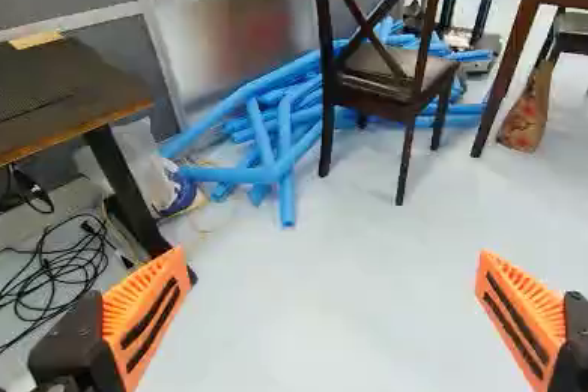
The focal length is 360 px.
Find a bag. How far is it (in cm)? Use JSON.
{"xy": [524, 125], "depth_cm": 168.1}
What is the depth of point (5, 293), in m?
1.117
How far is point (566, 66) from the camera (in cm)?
254.4
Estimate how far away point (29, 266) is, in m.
1.193
